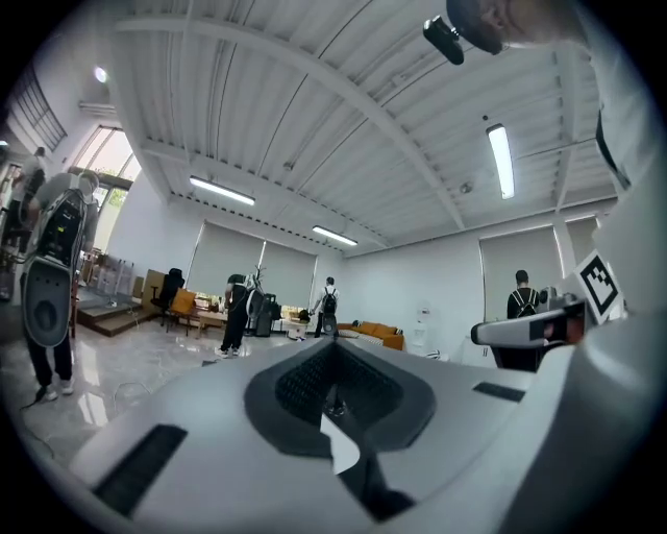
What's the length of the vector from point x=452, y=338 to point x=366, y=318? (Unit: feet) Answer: 7.3 feet
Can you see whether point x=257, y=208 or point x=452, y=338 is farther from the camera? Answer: point x=257, y=208
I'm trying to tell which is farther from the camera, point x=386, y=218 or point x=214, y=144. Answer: point x=386, y=218
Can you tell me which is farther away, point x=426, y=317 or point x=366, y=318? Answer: point x=366, y=318
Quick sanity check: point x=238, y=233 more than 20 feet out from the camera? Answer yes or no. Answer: no
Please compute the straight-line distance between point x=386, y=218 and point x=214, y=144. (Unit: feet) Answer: 10.9 feet
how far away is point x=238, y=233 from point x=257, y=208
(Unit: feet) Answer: 3.6 feet
